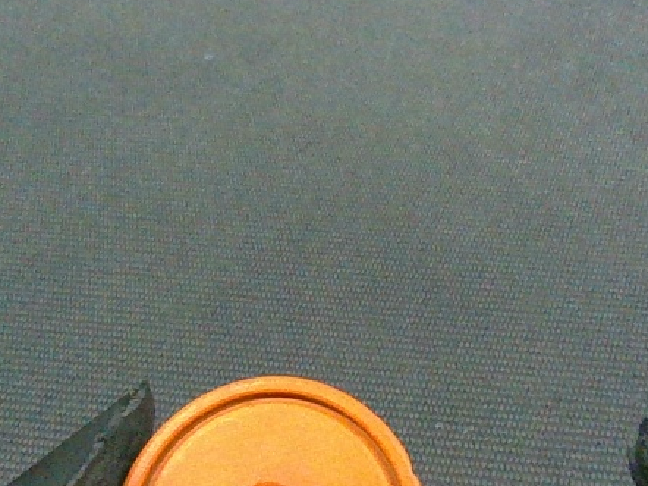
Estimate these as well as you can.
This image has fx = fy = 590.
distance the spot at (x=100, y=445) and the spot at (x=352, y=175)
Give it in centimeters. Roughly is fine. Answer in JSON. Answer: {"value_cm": 17}
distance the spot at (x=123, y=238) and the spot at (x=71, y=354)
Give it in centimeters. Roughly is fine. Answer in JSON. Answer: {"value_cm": 5}
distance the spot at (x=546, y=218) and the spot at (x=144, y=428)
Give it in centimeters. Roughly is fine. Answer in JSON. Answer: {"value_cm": 17}
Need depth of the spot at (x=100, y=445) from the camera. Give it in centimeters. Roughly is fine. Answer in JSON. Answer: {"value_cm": 8}
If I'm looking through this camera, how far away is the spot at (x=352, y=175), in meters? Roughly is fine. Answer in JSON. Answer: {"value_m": 0.23}
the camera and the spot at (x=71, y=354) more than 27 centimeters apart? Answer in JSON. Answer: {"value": false}
